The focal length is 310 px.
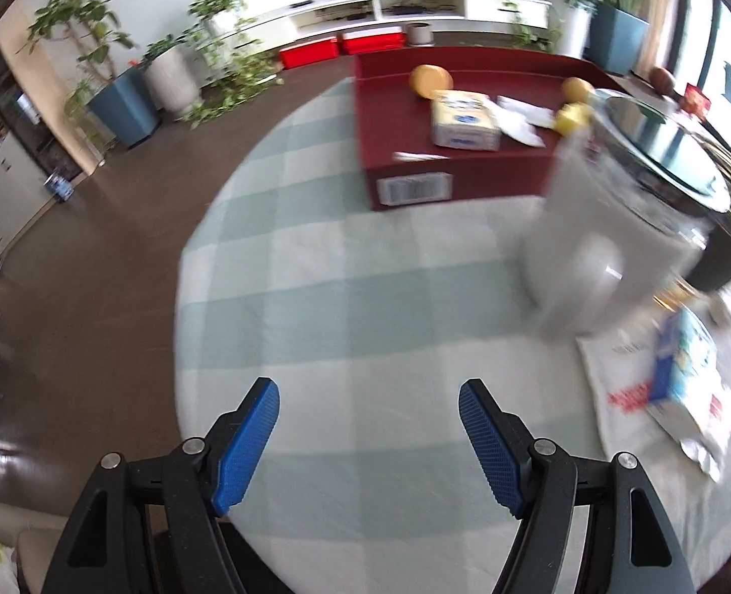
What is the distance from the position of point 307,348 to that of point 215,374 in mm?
67

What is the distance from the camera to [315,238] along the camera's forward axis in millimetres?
220

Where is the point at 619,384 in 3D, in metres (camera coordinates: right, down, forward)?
(0.149, 0.051, 0.132)

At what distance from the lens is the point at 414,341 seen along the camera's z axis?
0.174 meters

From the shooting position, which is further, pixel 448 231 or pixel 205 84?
pixel 205 84

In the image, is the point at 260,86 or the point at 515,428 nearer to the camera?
the point at 515,428

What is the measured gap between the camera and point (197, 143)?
126.7 cm

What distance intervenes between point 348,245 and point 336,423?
0.385 ft

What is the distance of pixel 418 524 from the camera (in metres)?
0.127

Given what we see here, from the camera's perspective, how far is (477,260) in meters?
0.191

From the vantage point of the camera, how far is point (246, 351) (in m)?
0.188

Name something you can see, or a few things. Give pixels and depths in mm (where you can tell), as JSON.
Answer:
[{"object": "steel lid", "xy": [662, 147]}, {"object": "tray", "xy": [471, 168], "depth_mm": 187}, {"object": "yellow tissue pack", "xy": [463, 120], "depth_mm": 221}]

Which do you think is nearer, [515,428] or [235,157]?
[515,428]

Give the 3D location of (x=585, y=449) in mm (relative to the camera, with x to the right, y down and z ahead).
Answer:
(123, 85, 126)

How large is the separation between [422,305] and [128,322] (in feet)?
3.483

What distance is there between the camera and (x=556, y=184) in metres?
0.122

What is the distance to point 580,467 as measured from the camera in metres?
0.060

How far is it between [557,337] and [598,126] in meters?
0.122
